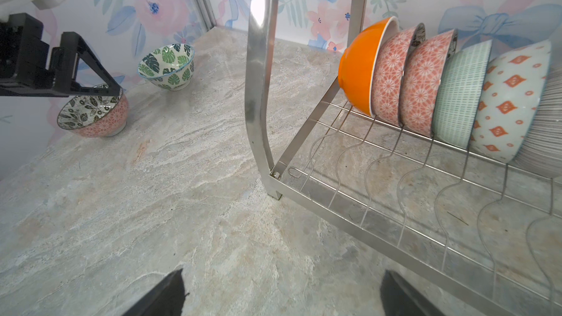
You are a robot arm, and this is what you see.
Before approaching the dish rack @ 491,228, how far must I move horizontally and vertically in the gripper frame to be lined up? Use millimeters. Right by 246 millimeters, down by 86 millimeters.
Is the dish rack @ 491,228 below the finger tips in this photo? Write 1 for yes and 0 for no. 0.
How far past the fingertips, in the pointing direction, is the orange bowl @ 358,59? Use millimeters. Around 220 millimeters.
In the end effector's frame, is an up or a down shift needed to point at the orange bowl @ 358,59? Up.
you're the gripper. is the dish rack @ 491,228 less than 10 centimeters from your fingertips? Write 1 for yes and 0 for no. 0
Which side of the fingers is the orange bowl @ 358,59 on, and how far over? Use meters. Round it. Right by 0.10 meters.
